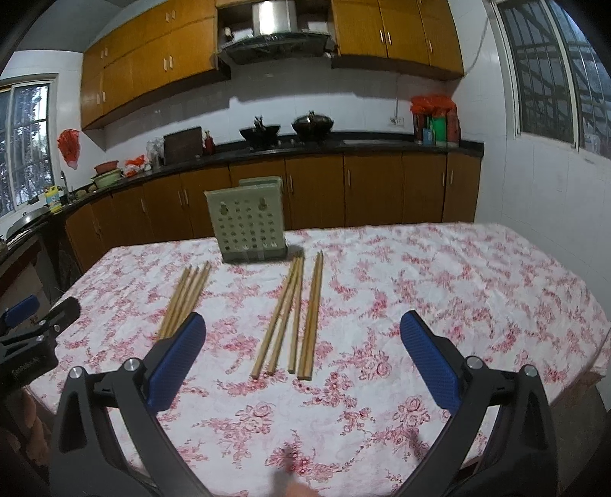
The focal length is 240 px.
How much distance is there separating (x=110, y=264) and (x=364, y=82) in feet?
7.211

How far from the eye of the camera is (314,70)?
1610 mm

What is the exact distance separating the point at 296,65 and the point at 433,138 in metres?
1.348

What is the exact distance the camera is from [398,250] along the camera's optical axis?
44.9 cm

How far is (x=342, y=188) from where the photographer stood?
153.7 centimetres

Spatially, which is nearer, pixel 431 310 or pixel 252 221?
pixel 431 310

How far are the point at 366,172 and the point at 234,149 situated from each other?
1.181 m

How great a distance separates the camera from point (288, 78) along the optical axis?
5.386 ft

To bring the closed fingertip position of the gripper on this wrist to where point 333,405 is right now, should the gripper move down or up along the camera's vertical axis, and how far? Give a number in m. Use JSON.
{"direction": "down", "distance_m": 0.114}

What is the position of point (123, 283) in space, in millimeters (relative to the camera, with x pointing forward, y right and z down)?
(392, -387, 73)

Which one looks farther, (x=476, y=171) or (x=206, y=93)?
(x=206, y=93)

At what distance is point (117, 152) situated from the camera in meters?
1.813

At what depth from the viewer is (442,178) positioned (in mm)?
1486

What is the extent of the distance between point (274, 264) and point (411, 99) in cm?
218.1

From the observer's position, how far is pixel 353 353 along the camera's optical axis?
0.800 ft

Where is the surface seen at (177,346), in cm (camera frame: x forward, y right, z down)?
(8.2, -5.3, 4.1)

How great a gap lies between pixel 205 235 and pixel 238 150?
74.5 cm

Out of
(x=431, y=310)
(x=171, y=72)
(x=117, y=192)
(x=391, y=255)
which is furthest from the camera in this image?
(x=117, y=192)

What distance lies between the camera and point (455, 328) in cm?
24.7

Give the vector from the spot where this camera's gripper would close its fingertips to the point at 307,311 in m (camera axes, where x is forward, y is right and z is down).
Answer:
(0.183, 0.004, 0.048)

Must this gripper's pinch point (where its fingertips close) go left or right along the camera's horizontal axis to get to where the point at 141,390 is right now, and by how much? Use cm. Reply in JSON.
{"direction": "left", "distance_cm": 5.6}

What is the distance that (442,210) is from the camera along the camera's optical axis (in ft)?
5.250

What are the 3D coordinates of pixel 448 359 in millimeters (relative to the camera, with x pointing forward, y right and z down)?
(70, 55, 42)

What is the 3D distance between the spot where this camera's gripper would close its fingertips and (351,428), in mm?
137

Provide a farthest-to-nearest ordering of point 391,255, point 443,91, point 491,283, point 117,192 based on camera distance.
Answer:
point 443,91, point 117,192, point 391,255, point 491,283

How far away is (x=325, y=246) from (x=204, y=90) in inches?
82.23

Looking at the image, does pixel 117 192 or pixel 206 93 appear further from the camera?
pixel 206 93
